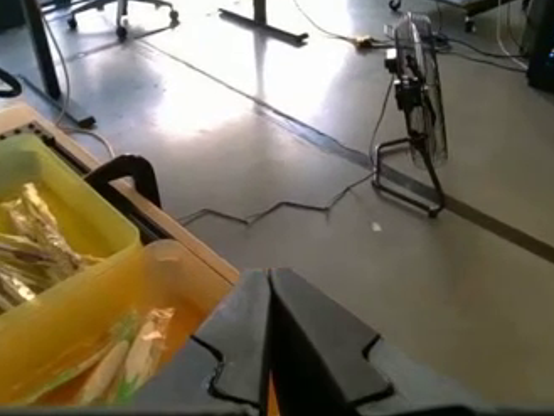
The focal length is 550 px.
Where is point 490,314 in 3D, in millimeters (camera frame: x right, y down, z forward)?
(583, 291, 1567)

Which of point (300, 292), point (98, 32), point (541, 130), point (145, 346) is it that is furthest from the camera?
point (98, 32)

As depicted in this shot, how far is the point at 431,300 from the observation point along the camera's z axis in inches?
63.06

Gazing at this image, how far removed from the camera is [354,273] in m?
1.685

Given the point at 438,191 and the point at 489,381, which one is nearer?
the point at 489,381

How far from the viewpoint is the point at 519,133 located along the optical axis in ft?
7.612

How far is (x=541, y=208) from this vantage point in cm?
193.7

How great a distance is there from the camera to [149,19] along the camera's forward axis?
3.460m

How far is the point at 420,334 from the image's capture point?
4.957 ft

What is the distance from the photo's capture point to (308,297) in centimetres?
9.0

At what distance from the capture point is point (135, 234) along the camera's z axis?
46.1 centimetres

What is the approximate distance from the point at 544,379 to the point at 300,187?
0.975 m

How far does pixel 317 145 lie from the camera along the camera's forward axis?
2256 millimetres

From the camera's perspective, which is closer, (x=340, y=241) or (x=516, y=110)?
(x=340, y=241)

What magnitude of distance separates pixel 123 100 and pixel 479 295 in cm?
181.8

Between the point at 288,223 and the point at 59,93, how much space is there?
144.4 cm

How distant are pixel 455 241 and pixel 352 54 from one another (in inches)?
59.44

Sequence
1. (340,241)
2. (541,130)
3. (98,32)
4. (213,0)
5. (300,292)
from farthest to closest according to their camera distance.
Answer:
(213,0)
(98,32)
(541,130)
(340,241)
(300,292)

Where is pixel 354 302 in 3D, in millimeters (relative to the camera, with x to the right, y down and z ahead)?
(217, 269, 1595)

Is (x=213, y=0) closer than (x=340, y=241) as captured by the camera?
No

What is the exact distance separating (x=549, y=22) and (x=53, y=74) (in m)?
2.328

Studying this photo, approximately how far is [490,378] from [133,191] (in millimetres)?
1138

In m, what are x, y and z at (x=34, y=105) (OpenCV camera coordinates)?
(-1.184, -0.502, 2.542)
